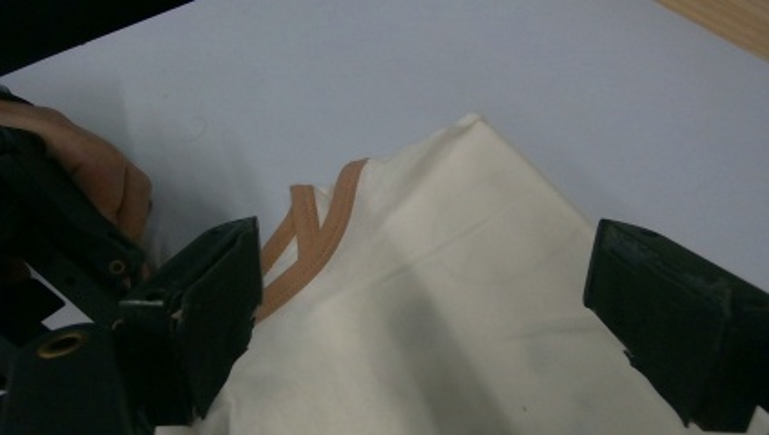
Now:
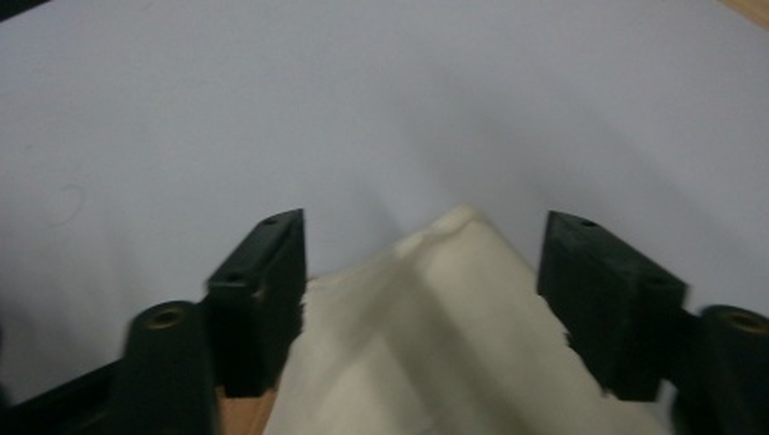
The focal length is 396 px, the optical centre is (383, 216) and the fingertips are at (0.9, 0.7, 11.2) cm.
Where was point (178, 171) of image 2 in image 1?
[275, 108]
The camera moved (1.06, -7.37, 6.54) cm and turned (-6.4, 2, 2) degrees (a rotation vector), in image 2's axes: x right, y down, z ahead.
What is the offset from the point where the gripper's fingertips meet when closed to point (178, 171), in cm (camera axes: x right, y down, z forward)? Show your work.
In image 1: (275, 108)
Lens distortion: small
With the camera's turn undone = (275, 108) rotated by (6.4, -2, -2) degrees = (251, 62)
Shift in y = 62 − 171 = -109 px
Pixels from centre = 62 − 216 = -154 px
Depth = (focal length × move down − pixels from centre × move ahead) ÷ shift = (396 × (-7.37) − (-154) × 6.54) ÷ (-109) = (-2918.52 − (-1007.16)) ÷ (-109) = -1911.36 ÷ (-109) = 17.5 cm
Right of the camera = (x − centre x) × depth ÷ focal length = (178 − 383) × 17.5 ÷ 396 = -9.1 cm
Down from the camera = (y − centre y) × depth ÷ focal length = (171 − 216) × 17.5 ÷ 396 = -2.0 cm
From the fingertips = (right, down, depth) − fingertips = (-9.1, -2.0, 17.5) − (0.9, 0.7, 11.2) = (-10.0, -2.7, 6.3) cm
Between the fingers? no
